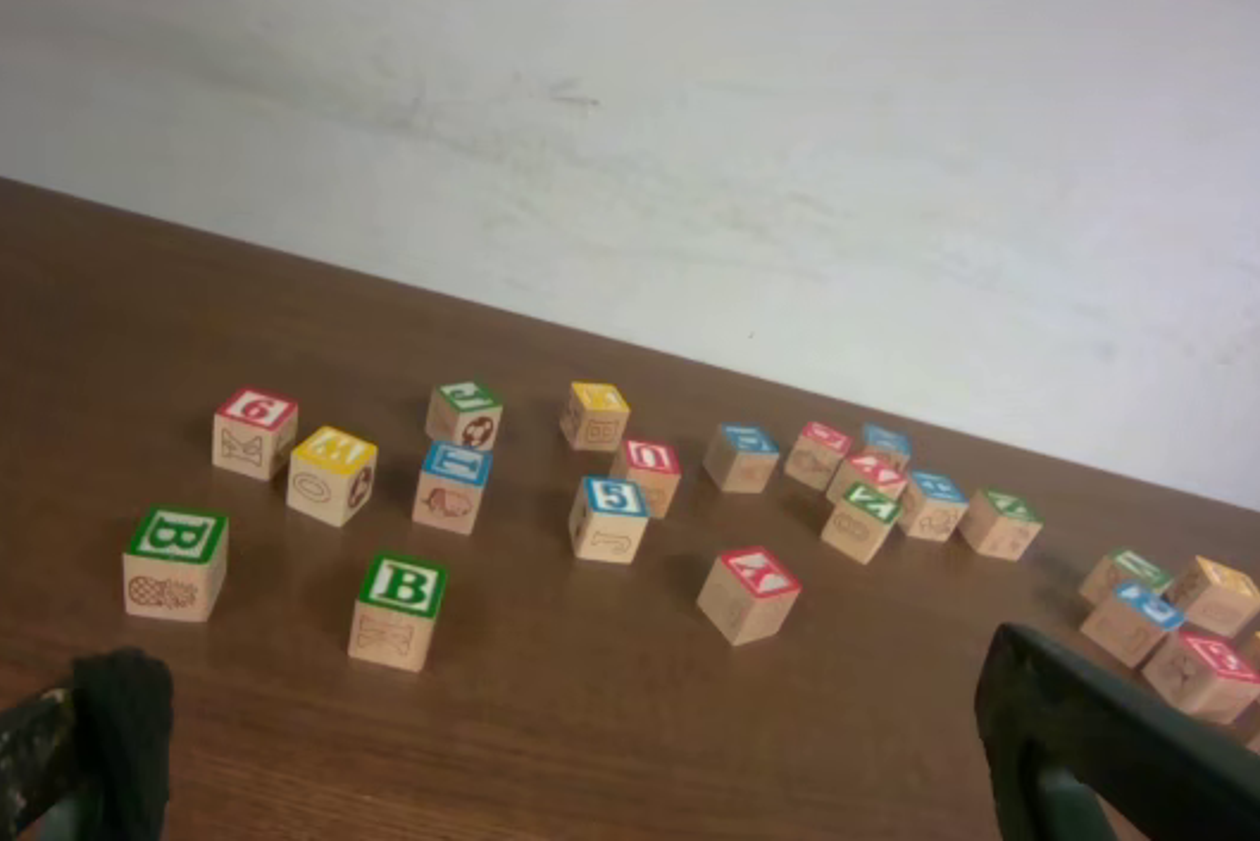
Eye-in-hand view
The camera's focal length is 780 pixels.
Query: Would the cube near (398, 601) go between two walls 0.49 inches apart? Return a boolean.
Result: false
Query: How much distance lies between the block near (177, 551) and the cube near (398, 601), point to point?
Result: 3 inches
